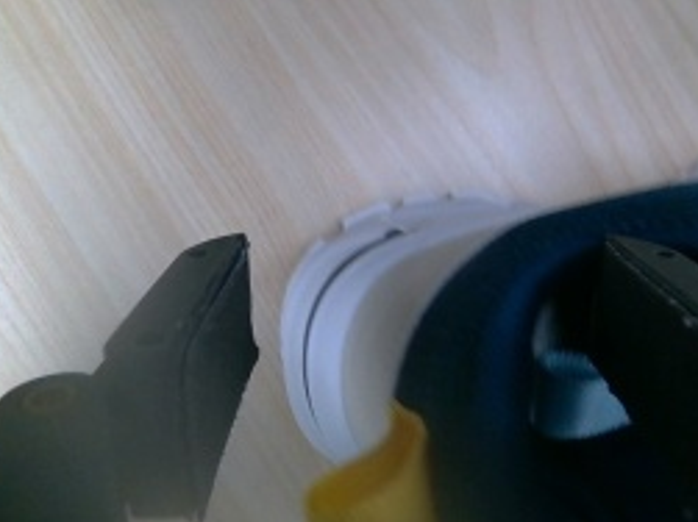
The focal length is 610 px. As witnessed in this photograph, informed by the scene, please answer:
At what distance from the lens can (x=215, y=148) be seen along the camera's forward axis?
17.6cm

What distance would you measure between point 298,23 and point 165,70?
0.041 metres

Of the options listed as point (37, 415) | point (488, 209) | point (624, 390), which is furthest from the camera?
point (488, 209)

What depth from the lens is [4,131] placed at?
17.7 cm

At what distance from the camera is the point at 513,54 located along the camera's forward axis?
0.173 metres

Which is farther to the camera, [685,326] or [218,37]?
[218,37]

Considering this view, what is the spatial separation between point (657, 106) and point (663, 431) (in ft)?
0.416

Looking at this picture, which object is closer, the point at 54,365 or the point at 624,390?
the point at 624,390

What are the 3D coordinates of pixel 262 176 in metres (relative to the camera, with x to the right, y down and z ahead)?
(-0.025, -0.025, 0.176)

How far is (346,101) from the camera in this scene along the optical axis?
174 mm

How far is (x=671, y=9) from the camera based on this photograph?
0.559 feet

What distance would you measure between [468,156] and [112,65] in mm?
107

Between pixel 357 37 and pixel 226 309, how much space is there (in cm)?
11.4

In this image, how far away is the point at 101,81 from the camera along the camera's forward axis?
0.175 metres

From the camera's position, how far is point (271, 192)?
176 millimetres

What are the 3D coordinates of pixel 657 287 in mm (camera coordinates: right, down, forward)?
(41, 3, 78)

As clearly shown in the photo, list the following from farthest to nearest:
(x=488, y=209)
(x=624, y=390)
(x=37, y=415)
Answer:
(x=488, y=209), (x=624, y=390), (x=37, y=415)

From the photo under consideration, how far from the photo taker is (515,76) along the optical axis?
173 millimetres

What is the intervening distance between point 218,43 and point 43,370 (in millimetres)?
109

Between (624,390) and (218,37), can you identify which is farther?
(218,37)

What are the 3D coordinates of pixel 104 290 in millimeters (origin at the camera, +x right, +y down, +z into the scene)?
(-71, 8, 180)

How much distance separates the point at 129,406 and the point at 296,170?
0.115 metres

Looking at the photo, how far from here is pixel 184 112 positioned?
17.5 centimetres
